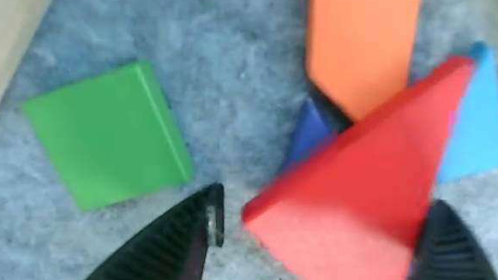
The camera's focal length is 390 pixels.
<question>open gripper how much for the green square located at <105, 134> in cm? A rough figure will do.</question>
<answer>About 4 cm, judging by the image.</answer>
<question>The tilted red triangle located at <363, 193> — depth in cm? A rough figure will do.</question>
<answer>Somewhere near 10 cm.</answer>
<question>How far does the orange parallelogram located at <363, 4> lie from the point of view of this shot in cm? A rough figure will do.</question>
<answer>It's about 9 cm away.</answer>
